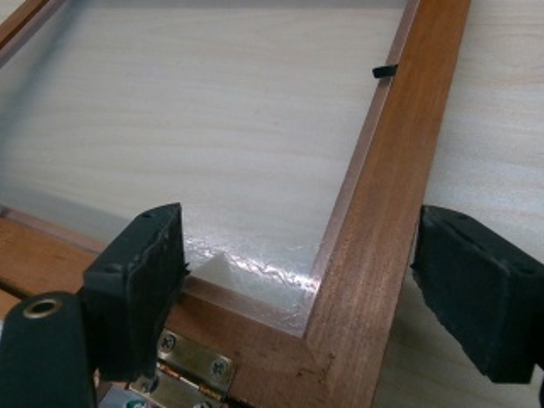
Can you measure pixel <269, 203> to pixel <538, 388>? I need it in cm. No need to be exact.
10 cm.
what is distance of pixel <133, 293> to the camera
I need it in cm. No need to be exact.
7 cm.
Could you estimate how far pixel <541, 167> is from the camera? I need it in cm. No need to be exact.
13 cm.
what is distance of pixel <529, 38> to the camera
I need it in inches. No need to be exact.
6 in.
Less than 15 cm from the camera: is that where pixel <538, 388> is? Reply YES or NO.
YES.
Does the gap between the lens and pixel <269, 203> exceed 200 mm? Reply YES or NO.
NO.
